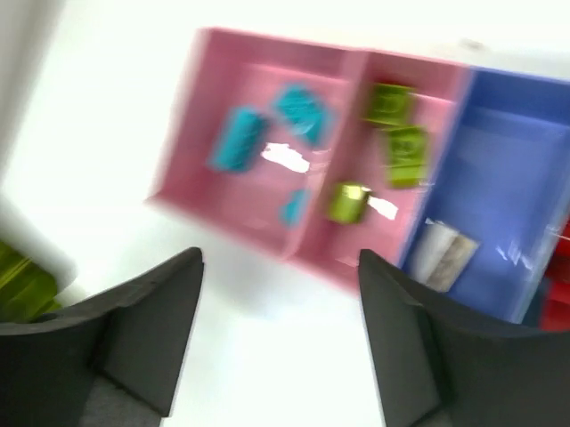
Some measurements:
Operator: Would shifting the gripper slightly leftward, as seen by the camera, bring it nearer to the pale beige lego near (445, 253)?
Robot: no
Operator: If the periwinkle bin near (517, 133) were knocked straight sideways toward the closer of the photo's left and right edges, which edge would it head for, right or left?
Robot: right
